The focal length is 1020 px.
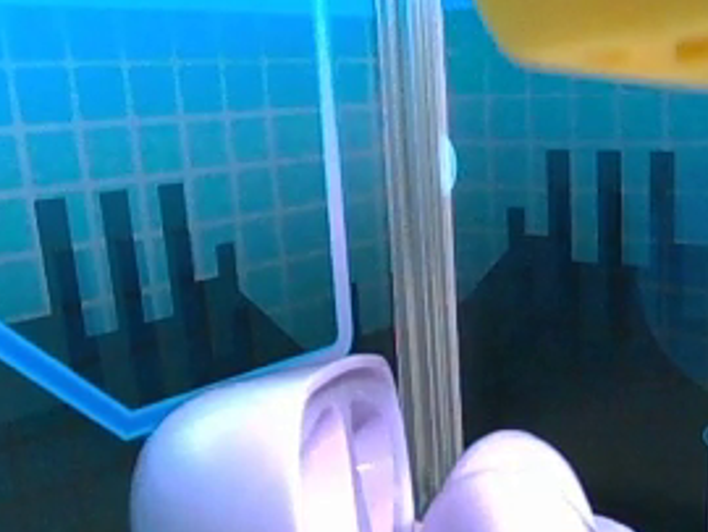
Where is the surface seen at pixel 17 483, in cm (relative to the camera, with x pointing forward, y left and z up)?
(62.0, 19.3, -12.8)

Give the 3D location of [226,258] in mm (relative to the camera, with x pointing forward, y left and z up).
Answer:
(730, 85, 4)

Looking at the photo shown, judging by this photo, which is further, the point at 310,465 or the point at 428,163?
the point at 428,163

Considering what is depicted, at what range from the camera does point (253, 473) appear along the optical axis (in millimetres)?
72

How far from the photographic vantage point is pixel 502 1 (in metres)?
0.13

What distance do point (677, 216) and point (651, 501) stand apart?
228 mm

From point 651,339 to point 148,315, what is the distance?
35.9cm

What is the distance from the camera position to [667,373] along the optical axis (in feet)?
2.43

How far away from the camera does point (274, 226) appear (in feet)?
2.50

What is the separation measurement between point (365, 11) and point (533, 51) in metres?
0.71

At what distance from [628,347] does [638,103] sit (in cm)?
18.2

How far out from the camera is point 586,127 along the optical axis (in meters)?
0.75

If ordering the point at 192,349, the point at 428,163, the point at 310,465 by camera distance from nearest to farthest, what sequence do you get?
the point at 310,465 → the point at 192,349 → the point at 428,163

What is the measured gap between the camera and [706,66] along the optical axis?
13.0cm

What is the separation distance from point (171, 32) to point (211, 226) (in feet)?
0.41

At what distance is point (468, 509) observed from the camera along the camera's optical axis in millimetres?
62

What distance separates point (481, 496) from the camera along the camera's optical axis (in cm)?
6.2

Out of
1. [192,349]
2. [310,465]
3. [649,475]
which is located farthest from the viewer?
[649,475]

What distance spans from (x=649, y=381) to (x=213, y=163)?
353 millimetres

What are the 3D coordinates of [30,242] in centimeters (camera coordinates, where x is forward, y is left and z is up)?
(62.3, 18.2, 1.2)

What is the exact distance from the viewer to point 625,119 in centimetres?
73.2

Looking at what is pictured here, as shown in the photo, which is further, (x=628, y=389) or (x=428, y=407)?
(x=428, y=407)

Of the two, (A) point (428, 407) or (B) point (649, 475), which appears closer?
(B) point (649, 475)
